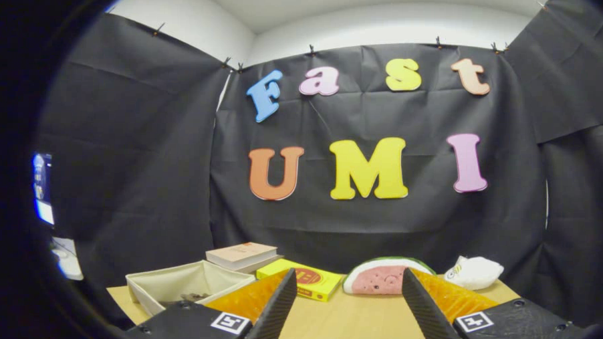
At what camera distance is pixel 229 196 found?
1.21 meters

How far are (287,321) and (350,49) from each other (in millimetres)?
1511

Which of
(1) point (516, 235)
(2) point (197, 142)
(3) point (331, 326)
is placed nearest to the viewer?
(3) point (331, 326)

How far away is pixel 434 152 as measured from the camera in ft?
2.71

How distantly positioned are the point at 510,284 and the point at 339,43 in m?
1.98

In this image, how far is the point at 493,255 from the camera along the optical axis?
0.59m

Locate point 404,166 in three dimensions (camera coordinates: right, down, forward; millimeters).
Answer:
(450, -15, 877)

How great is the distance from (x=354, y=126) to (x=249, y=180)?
666 mm

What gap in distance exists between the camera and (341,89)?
3.569 ft

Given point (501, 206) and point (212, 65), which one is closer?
point (501, 206)

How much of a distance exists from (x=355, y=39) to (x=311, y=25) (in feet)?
2.03

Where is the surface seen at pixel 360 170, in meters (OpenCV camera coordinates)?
(0.268, 0.007, 0.958)

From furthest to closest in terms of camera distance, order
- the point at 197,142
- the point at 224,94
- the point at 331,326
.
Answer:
the point at 224,94 > the point at 197,142 > the point at 331,326

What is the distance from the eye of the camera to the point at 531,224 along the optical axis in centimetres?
50.0

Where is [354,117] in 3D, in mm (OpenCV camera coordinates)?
(253, -298, 1016)

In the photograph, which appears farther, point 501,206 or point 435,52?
point 435,52

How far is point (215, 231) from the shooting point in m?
1.23

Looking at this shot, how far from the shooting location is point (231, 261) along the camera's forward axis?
672 mm

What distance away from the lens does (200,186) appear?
1.23 meters

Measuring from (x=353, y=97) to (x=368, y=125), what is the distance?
0.677 ft

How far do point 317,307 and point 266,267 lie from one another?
0.875ft

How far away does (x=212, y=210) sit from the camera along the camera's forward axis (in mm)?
1259

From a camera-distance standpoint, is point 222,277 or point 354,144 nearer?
point 222,277
